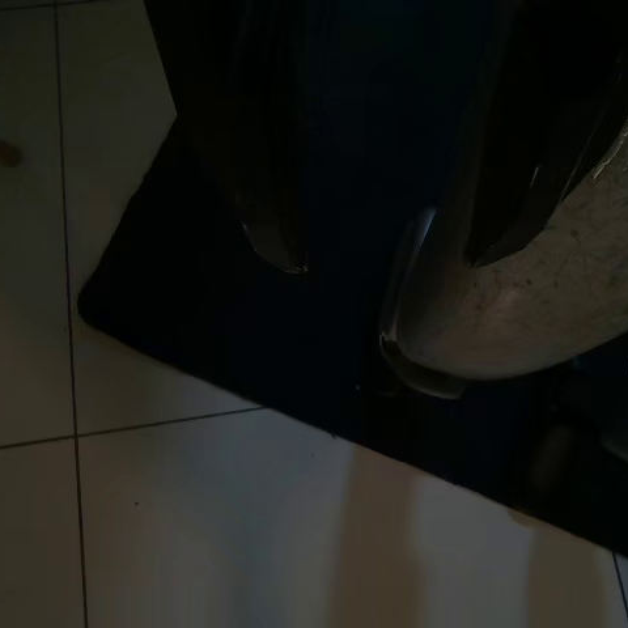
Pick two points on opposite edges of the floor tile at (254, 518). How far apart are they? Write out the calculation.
Actual size ~ 49.3 cm
Edges: (84, 518), (526, 518)
Size in the image = 526 - 84 = 442 px
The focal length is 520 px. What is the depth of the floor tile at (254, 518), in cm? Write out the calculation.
Depth = focal length * actual size / size in the image = 520 * 49.3 / 442 = 58.0 cm
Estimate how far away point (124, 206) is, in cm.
64.8
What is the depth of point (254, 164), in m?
0.074
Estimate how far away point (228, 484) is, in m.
0.577
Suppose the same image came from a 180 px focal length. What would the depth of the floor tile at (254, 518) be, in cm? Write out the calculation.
Depth = focal length * actual size / size in the image = 180 * 49.3 / 442 = 20.1 cm
